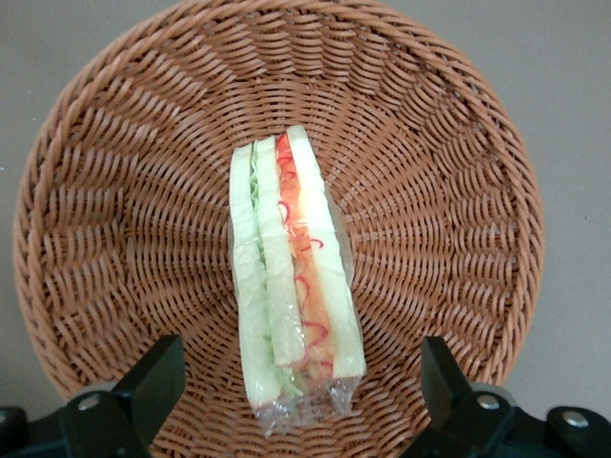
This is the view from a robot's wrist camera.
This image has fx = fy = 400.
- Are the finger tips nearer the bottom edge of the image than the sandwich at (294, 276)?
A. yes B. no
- A
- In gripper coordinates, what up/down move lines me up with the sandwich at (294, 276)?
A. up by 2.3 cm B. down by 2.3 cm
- A
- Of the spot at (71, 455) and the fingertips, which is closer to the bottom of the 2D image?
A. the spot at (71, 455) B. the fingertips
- A
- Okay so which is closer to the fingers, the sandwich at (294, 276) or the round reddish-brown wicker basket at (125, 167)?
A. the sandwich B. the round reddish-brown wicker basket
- A
